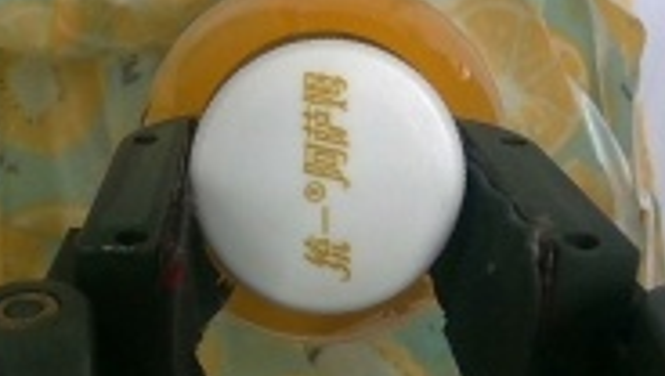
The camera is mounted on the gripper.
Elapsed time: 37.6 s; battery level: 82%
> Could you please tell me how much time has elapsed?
The elapsed time is 37.6 s.
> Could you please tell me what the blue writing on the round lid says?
The writing is gold, not blue.
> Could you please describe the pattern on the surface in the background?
It is printed with fruit slices, including orange citrus ones, on a pale greenish background.
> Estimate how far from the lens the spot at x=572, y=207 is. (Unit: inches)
Maybe 3.3 inches.
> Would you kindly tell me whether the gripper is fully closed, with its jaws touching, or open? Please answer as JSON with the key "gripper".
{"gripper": "open"}
